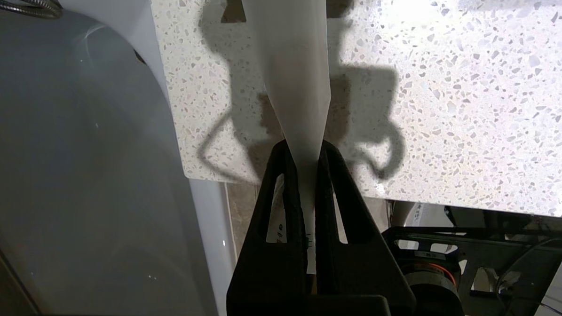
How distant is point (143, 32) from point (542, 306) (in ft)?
2.34

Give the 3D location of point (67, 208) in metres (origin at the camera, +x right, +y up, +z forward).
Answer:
(-0.750, -0.176, 1.056)

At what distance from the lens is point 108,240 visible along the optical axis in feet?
3.92

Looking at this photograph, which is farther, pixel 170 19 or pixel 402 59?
pixel 170 19

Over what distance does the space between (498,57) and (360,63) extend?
0.08 meters

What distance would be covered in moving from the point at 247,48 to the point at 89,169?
1048 millimetres

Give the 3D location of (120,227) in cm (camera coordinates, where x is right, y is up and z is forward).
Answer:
(-63.5, -27.4, 119.1)

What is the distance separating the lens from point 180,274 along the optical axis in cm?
131.2

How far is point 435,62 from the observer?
201 mm

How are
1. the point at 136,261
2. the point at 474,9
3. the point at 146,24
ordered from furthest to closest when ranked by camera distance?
the point at 136,261 → the point at 146,24 → the point at 474,9

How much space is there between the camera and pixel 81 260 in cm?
115.8

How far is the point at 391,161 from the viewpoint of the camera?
0.785ft

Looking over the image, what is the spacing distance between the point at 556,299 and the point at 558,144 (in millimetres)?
342

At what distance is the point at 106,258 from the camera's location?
121.7 cm

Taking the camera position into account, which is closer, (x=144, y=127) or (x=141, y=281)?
(x=144, y=127)

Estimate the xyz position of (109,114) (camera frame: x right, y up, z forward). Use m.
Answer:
(-0.554, 0.141, 0.981)

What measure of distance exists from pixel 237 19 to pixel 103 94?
35.50 inches

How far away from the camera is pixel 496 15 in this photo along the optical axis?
18.3cm

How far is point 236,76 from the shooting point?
0.776ft

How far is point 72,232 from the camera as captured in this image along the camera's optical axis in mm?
1101

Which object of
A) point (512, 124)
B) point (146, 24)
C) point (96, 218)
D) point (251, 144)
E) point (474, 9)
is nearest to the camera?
point (474, 9)

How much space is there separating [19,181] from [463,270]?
3.806ft
